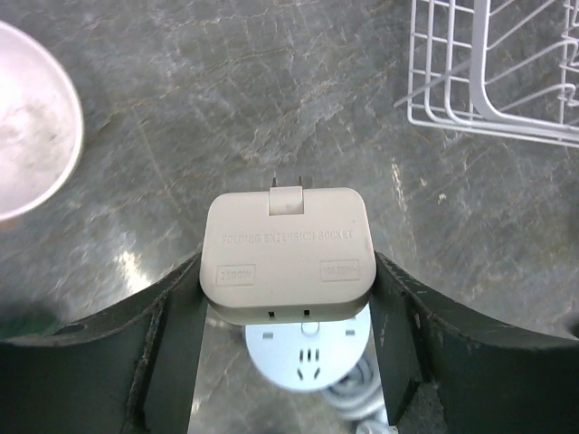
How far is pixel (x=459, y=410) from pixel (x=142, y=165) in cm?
The distance is about 25.1 cm.

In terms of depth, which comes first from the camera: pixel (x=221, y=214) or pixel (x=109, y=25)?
That's pixel (x=221, y=214).

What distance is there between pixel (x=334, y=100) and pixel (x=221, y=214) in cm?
Estimated: 19.5 cm.

